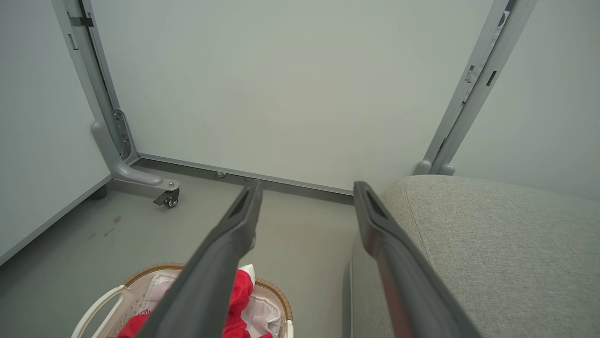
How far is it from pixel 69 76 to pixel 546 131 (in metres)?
1.19

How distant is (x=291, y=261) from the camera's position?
1.994 ft

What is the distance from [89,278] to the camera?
513mm

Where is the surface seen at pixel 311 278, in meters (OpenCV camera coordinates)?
(0.029, 0.276, 0.575)

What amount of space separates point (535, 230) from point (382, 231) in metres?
0.35

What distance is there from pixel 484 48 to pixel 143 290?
2.808 feet

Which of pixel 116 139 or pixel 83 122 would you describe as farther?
pixel 116 139

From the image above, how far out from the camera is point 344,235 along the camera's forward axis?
27.55 inches

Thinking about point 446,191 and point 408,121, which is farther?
point 408,121

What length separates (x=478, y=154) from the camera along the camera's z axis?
0.63 m

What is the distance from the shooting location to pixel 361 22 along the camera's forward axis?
508 mm

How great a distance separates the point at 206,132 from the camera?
719 millimetres

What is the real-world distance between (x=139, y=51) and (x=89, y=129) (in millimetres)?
248

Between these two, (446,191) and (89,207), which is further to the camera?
(89,207)

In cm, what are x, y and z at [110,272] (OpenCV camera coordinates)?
(-45.2, 24.9, 53.2)

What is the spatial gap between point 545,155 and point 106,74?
1.26 m

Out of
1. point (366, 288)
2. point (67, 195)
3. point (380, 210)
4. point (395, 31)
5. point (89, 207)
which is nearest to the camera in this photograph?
point (380, 210)

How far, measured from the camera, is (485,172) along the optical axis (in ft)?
2.14

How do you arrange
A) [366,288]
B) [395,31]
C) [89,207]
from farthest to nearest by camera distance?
[89,207] → [395,31] → [366,288]

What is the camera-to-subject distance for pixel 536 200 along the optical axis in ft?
1.12

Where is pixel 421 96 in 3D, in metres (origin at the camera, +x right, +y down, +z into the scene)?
(0.308, -0.182, 0.575)

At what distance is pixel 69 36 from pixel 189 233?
0.56 m

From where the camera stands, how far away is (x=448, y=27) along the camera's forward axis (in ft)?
1.61
